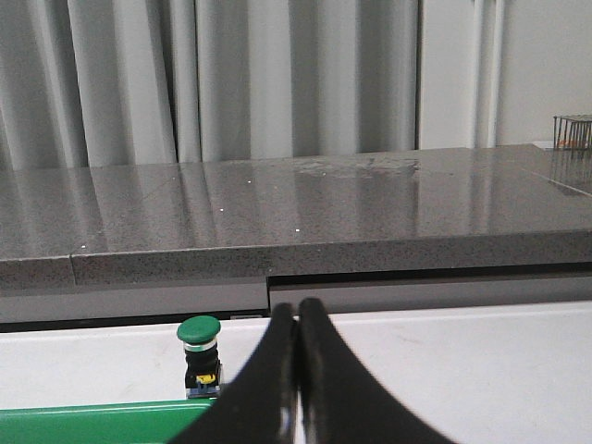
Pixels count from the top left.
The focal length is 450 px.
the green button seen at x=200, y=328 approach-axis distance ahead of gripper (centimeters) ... 24.2
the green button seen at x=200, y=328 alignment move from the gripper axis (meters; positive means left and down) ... (0.086, 0.167)
